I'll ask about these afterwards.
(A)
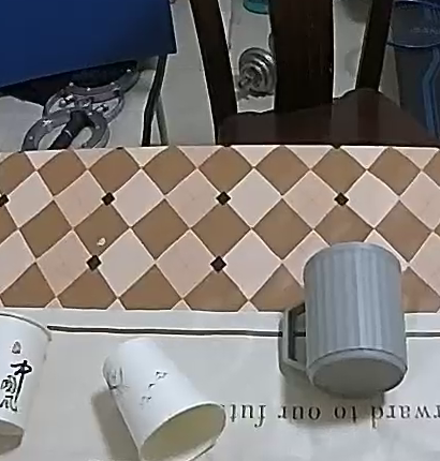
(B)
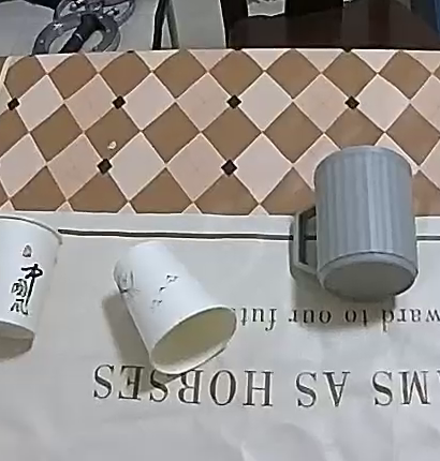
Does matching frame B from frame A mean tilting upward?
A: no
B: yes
A
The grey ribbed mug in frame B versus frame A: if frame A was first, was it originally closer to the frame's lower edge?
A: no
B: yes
B
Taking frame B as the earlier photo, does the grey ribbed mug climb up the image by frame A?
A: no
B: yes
A
